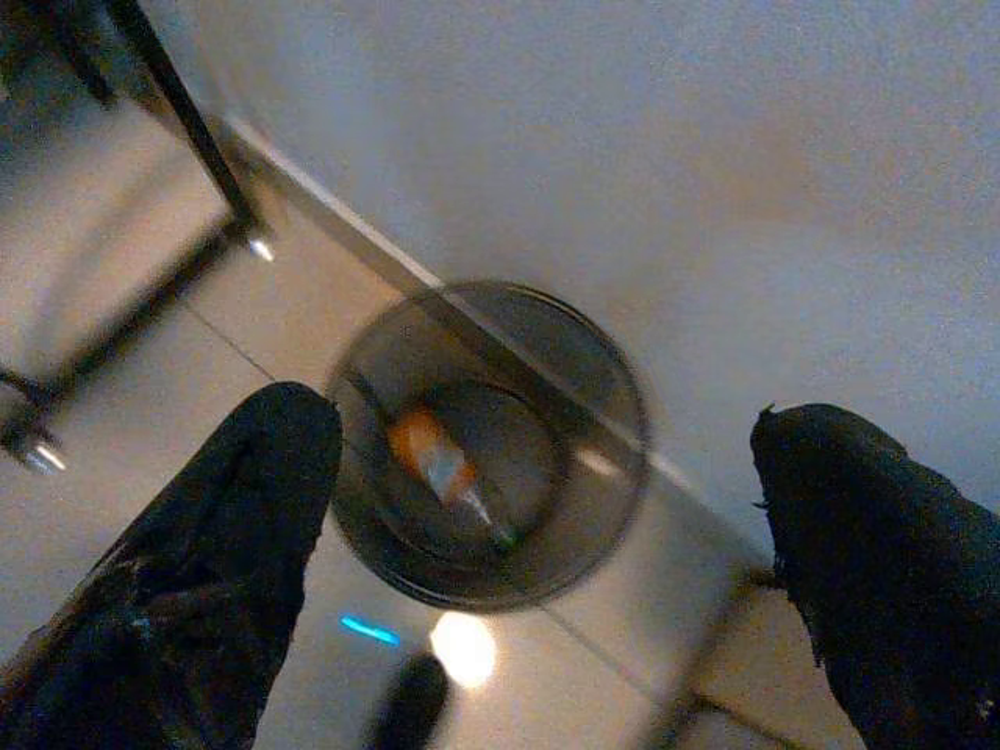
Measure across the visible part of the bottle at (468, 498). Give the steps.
Real size: about 18.7 cm
Endpoints: (400, 419), (509, 546)
Size in the image = sqrt((509 - 400)^2 + (546 - 419)^2) = 167 px
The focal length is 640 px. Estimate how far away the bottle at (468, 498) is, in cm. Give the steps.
Distance from the camera = focal length * real size / size in the image = 640 * 18.7 / 167 = 71.7 cm
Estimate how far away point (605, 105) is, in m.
0.319
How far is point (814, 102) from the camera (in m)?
0.243
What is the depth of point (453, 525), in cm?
71.0
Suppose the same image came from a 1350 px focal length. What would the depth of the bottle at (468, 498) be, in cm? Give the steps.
Distance from the camera = focal length * real size / size in the image = 1350 * 18.7 / 167 = 151.2 cm
